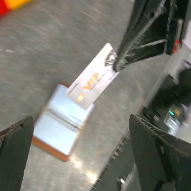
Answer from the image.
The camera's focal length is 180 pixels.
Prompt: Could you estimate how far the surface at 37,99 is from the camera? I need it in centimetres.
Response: Roughly 40.9 centimetres from the viewpoint.

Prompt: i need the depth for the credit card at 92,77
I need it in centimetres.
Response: 23.5 centimetres.

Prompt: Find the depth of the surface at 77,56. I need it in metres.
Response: The surface at 77,56 sits about 0.498 metres away.

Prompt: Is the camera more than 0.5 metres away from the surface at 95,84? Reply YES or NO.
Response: NO

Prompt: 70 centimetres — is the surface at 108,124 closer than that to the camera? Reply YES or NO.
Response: YES

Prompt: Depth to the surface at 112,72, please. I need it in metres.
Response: Its depth is about 0.250 metres.

